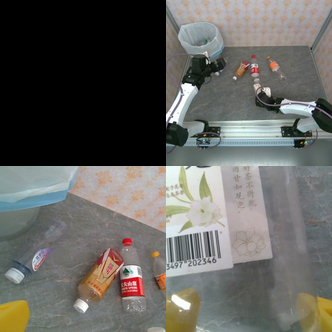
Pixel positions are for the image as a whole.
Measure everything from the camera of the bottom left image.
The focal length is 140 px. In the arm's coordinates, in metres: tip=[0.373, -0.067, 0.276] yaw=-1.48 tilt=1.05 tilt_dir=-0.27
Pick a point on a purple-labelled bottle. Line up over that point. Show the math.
Purple-labelled bottle: pixel (34, 261)
Going straight down, the gripper lands at: (34, 323)
Gap right in the image ≈ -0.031 m
Gap up in the image ≈ 0.114 m
Image right, in the arm's axes = (cos(yaw), sin(yaw)) = (cos(-1.48), sin(-1.48)) = (0.091, -0.996)
Image up, in the arm's axes = (-sin(yaw), cos(yaw)) = (0.996, 0.091)
Move = gap right × image right + gap up × image up = -0.031 × (0.091, -0.996) + 0.114 × (0.996, 0.091) = (0.111, 0.041) m
Goal = tip + move = (0.373, -0.067) + (0.111, 0.041) = (0.484, -0.026) m
Length of the move = √(0.111² + 0.041²) = 0.118 m
Lined up before moving (within 0.02 m)? 0.118 ≥ 0.02, so no
